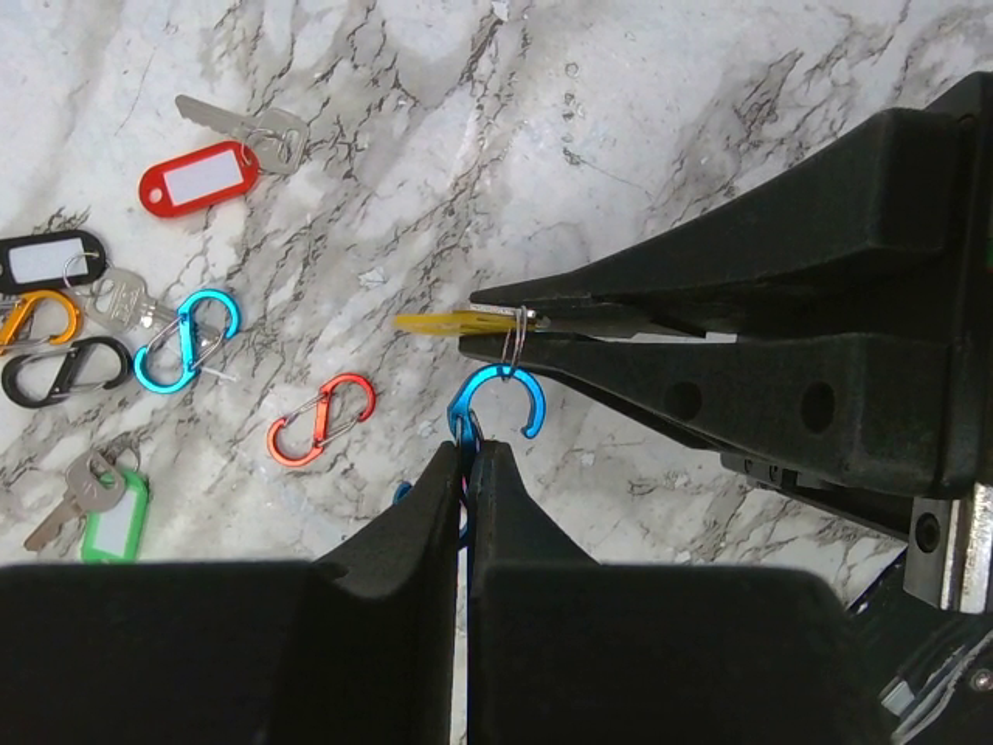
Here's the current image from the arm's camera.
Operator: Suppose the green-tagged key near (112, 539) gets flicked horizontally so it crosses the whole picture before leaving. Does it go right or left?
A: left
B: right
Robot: B
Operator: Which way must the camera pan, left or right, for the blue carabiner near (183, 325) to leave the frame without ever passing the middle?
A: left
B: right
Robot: B
